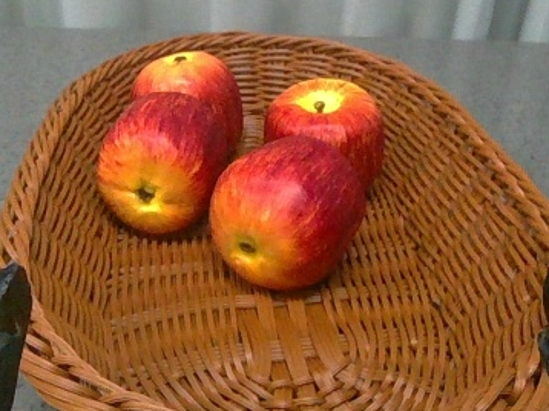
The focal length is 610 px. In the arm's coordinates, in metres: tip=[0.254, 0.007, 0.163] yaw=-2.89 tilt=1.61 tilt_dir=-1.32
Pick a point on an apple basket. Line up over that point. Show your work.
Apple basket: at (361, 385)
Going straight down, the gripper lands: below the picture
Error right in the picture ≈ 0.052 m
Error up in the picture ≈ 0.094 m
Picture right, in the arm's axes = (cos(yaw), sin(yaw)) = (cos(-2.89), sin(-2.89)) = (-0.969, -0.249)
Picture up, in the arm's axes = (-sin(yaw), cos(yaw)) = (0.249, -0.969)
Move = error right × picture right + error up × picture up = 0.052 × (-0.969, -0.249) + 0.094 × (0.249, -0.969) = (-0.027, -0.104) m
Target = tip + move = (0.254, 0.007) + (-0.027, -0.104) = (0.227, -0.097) m
Distance to move = √((-0.027)² + (-0.104)²) = 0.107 m
Lined up to begin with (within 0.02 m)? 0.107 ≥ 0.02, so no
